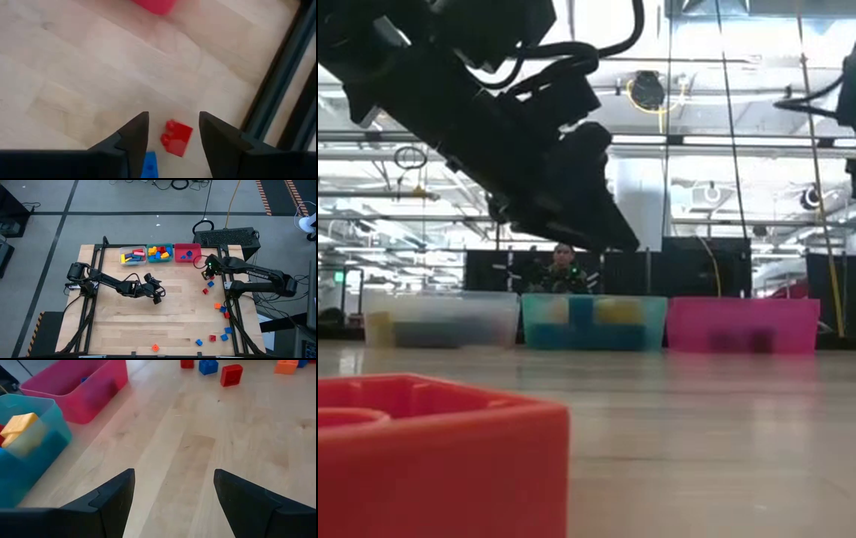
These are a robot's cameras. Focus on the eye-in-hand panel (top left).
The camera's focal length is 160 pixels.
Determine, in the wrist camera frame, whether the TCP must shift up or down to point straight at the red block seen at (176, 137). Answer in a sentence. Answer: Judging by the wrist camera, the tool tip reaches alignment with the red block seen at (176, 137) by moving down.
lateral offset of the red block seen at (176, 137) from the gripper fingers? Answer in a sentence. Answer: With respect to the gripper tips, the lateral displacement of the red block seen at (176, 137) is 0.9 centimetres right.
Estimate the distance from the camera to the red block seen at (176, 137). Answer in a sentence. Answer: In camera coordinates, the red block seen at (176, 137) has a depth of 17.7 centimetres.
